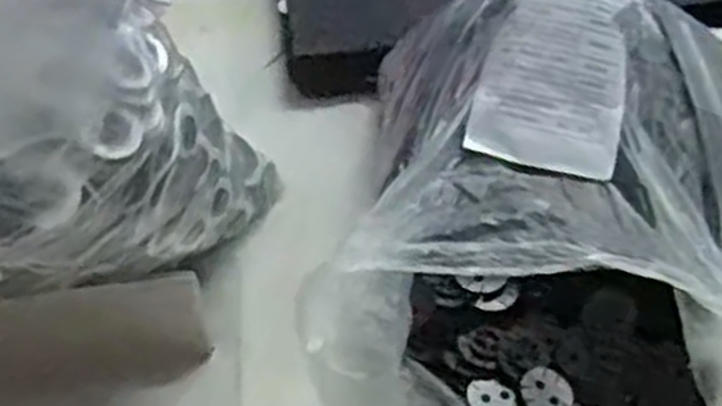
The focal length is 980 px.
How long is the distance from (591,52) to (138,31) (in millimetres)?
208

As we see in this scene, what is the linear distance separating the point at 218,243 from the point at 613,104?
0.777 ft

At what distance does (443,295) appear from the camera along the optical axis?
1.587 ft

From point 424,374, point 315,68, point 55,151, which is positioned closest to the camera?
point 55,151

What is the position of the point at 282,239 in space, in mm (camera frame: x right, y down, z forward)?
(-46, 22, 590)

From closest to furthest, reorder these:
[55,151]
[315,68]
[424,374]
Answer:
[55,151]
[424,374]
[315,68]

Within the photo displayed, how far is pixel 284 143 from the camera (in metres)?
0.655

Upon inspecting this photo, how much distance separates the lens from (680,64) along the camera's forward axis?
50.3cm

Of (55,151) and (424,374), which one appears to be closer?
(55,151)

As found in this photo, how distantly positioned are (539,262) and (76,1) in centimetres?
20.6

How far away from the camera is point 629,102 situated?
474mm

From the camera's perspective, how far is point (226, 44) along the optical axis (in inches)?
29.05

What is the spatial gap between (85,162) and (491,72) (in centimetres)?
19.8

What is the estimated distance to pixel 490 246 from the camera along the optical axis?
0.420m

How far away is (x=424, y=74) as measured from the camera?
530mm

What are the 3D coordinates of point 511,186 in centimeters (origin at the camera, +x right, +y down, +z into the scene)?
(7.0, -0.8, 45.1)

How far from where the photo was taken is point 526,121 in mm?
470

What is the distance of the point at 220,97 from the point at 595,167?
301 mm

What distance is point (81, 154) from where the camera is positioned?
370 millimetres

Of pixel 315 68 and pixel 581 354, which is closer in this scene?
pixel 581 354

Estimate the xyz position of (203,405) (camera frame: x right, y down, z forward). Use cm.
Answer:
(-7.7, 10.1, 49.0)

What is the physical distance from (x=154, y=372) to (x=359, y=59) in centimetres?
28.2

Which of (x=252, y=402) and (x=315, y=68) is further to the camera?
(x=315, y=68)
